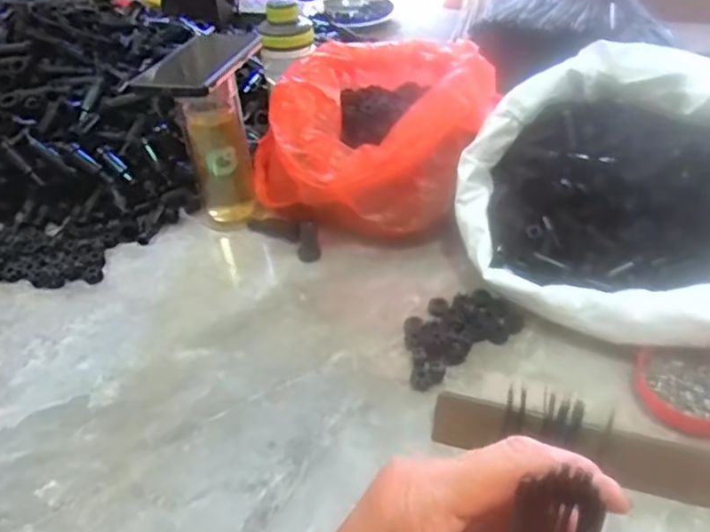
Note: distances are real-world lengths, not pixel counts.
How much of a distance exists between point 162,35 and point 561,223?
63.9 cm

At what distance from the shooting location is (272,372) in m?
0.572

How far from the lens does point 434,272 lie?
667 mm

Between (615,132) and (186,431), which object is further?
(615,132)

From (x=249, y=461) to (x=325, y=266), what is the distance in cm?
24.5

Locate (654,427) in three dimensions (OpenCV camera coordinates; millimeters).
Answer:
(235, 127, 492)

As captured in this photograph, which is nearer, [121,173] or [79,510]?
[79,510]

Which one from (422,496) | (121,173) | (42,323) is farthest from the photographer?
(121,173)

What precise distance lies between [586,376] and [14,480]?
46.1 cm

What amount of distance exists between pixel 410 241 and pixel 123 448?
35.1 centimetres

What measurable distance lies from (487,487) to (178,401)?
38.8 centimetres

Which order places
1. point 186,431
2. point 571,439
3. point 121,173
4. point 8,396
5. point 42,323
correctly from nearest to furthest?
1. point 571,439
2. point 186,431
3. point 8,396
4. point 42,323
5. point 121,173

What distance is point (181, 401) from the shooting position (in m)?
0.556

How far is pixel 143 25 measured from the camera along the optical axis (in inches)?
38.31

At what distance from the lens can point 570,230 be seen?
24.41 inches

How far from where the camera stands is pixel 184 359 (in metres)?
0.600

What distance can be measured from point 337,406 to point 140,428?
6.23 inches

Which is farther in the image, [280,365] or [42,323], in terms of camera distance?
[42,323]

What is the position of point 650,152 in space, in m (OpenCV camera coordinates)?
(0.286, -0.110, 0.606)

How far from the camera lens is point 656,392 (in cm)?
50.7

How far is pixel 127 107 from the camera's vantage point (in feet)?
2.755

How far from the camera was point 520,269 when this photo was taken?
606 millimetres

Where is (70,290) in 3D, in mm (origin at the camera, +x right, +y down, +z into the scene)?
(-291, 26, 690)
